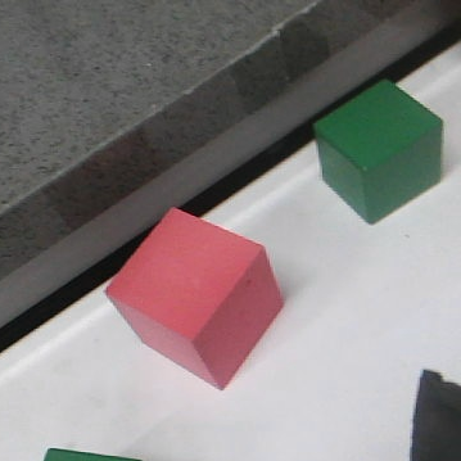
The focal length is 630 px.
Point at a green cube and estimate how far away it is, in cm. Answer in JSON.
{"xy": [378, 141], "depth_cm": 33.3}
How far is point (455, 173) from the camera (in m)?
0.36
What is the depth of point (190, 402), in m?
0.34
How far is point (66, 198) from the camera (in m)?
0.33
